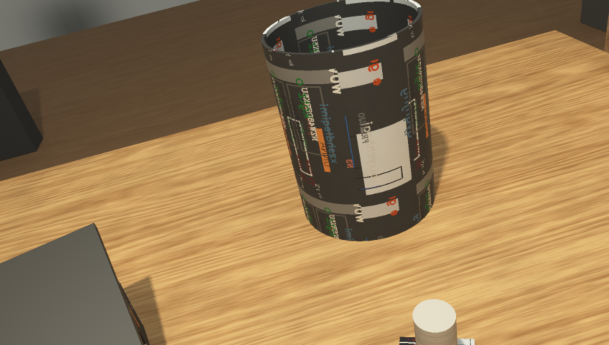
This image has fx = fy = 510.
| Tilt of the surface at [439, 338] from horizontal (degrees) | 90° |
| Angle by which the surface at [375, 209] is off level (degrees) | 89° |
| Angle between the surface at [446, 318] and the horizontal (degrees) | 0° |
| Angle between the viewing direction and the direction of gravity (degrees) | 58° |
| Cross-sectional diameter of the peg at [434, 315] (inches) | 1 in |
